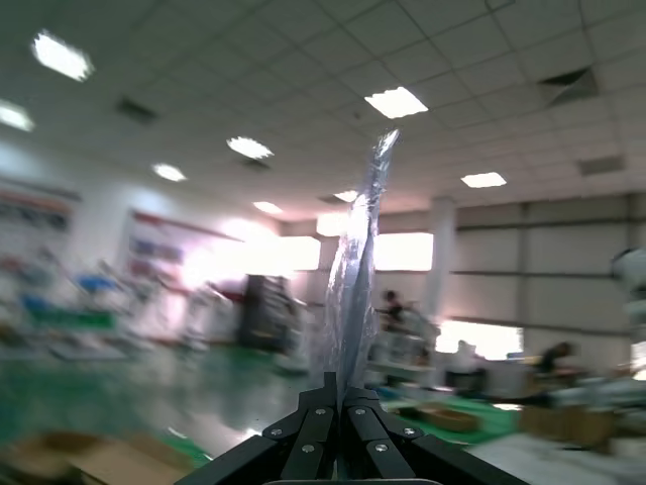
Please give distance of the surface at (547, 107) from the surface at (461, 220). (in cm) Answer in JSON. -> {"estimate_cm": 400.3}
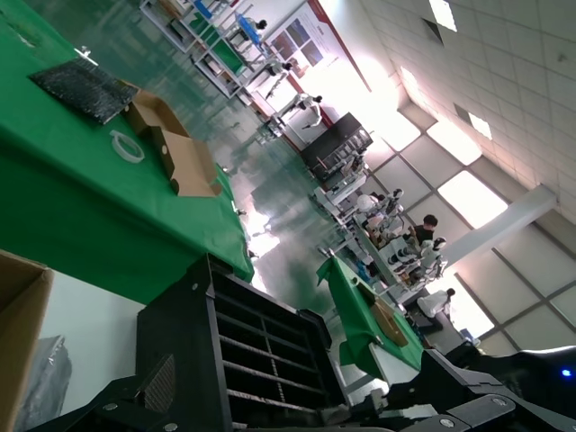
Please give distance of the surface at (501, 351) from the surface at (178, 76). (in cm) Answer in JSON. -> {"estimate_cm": 758.3}
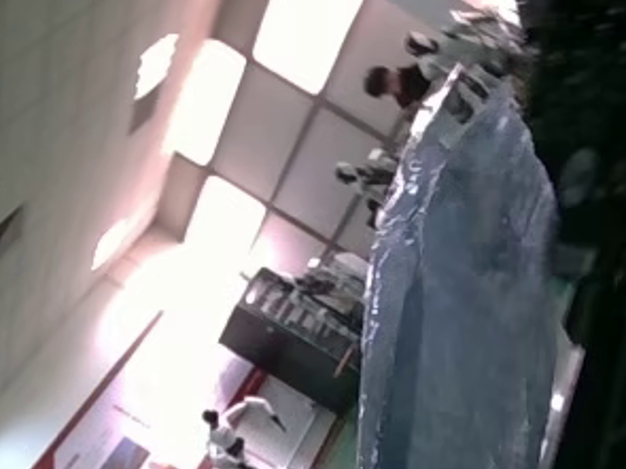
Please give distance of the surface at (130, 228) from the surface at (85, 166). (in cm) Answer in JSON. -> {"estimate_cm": 202.4}
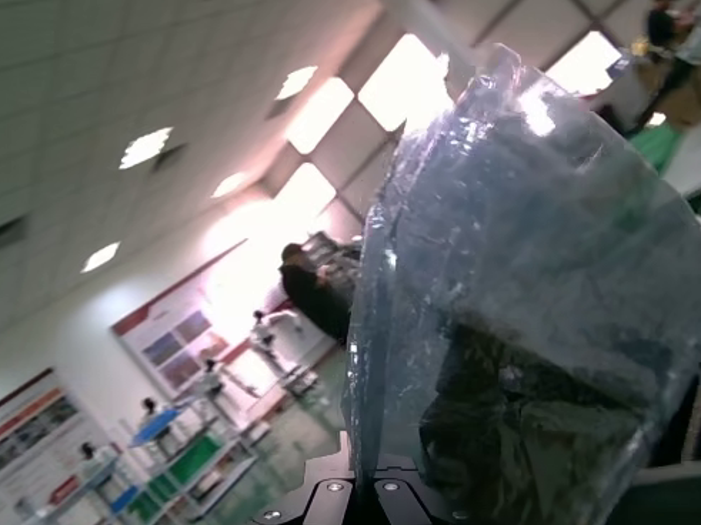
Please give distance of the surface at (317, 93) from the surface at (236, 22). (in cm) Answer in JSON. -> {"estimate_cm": 353.5}
